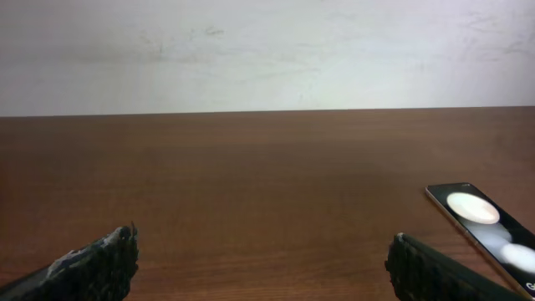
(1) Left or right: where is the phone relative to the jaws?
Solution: Right
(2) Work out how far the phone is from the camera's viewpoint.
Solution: Approx. 30.0 centimeters
